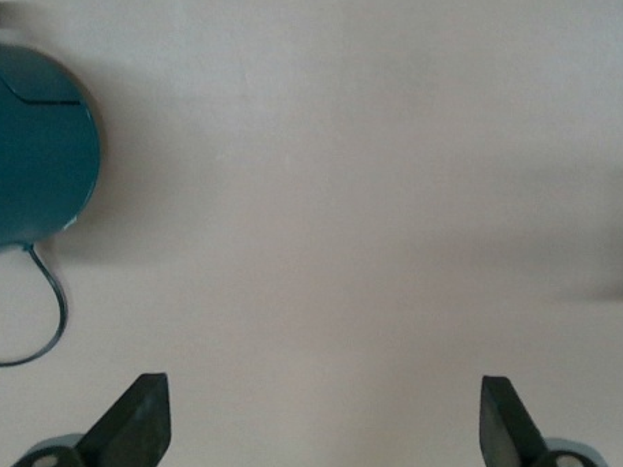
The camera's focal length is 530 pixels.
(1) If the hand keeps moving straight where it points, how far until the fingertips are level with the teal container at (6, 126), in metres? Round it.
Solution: 0.30 m
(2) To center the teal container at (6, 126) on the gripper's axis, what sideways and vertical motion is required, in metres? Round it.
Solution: 0.30 m left, 0.11 m up
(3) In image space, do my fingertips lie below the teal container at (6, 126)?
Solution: yes
